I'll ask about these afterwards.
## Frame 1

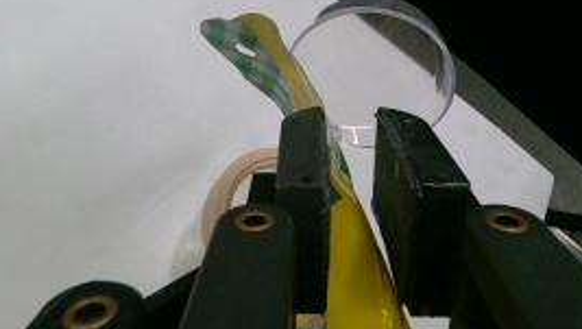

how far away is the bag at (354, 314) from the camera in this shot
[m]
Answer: About 0.084m.
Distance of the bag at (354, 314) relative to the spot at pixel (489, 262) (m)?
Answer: About 0.028m.
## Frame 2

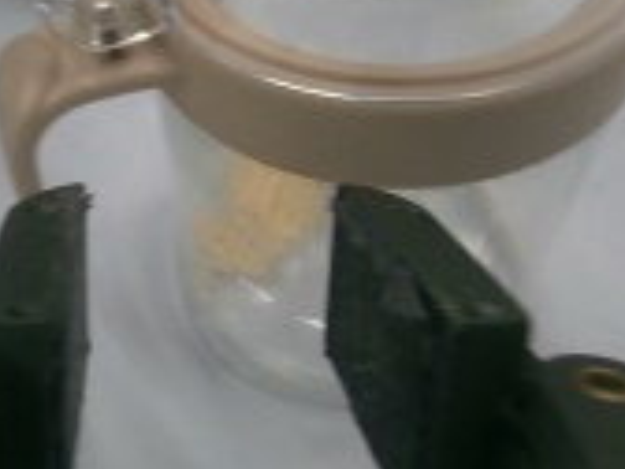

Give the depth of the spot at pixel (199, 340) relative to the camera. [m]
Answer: About 0.189m.
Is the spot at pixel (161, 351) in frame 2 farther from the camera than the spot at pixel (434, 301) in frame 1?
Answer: Yes.
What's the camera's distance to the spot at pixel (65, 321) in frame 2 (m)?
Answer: About 0.073m.
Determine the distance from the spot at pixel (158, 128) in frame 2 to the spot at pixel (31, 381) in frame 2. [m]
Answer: About 0.165m.
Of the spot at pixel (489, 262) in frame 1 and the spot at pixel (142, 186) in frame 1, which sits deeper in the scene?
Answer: The spot at pixel (142, 186) in frame 1.
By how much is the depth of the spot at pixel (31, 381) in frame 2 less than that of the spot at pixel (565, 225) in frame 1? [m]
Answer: 1.283m.
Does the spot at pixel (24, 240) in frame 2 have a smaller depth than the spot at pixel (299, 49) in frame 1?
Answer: Yes.
